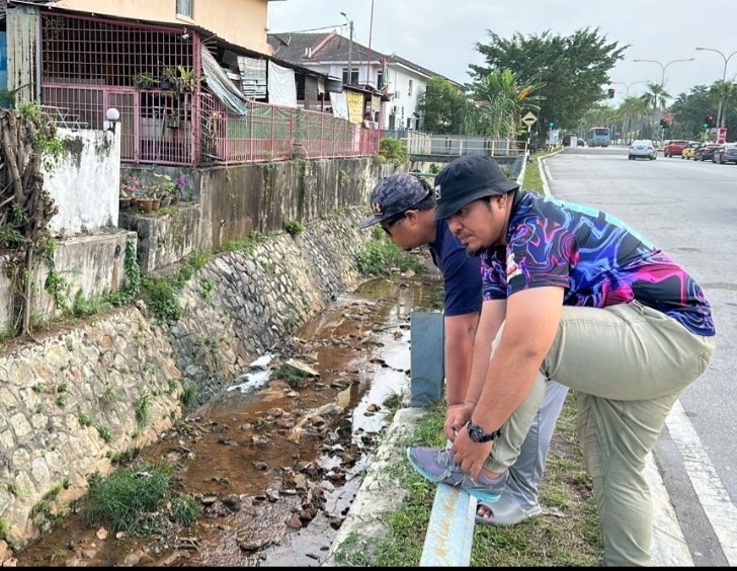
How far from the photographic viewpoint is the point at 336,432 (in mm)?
6824

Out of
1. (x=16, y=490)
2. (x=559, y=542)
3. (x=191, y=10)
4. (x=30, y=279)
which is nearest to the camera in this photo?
(x=559, y=542)

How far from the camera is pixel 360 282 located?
1444cm

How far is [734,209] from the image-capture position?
1575cm

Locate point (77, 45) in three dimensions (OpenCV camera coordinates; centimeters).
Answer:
(-508, -420, 1180)

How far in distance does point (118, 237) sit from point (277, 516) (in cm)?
348

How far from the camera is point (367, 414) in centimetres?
731

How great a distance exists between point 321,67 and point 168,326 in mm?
35246

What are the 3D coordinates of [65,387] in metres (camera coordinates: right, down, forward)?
(-2.48, 0.83, 5.52)

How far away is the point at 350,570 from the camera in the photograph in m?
2.95

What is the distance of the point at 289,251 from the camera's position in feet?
39.6

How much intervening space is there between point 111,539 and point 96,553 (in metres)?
0.18

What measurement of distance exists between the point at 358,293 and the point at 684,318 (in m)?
11.2

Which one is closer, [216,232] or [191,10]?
[216,232]

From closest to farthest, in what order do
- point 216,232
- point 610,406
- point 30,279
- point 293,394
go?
point 610,406 < point 30,279 < point 293,394 < point 216,232

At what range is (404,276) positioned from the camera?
1512cm

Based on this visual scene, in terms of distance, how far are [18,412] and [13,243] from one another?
139cm

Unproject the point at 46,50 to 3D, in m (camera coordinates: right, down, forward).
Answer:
(-5.64, -4.12, 11.83)

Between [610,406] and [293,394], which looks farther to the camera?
[293,394]

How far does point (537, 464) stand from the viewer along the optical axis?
10.9 feet

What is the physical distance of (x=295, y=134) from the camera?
13789 millimetres

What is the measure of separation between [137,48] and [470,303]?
10.4m

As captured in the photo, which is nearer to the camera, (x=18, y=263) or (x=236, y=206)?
(x=18, y=263)
